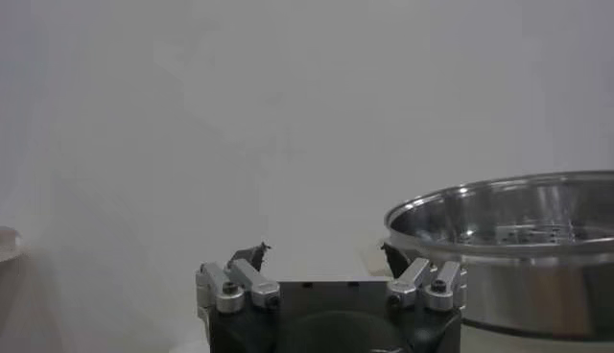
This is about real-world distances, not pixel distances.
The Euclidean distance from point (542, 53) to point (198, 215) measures 79 cm.
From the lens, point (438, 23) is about 63 cm away.
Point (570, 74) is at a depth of 67 cm.
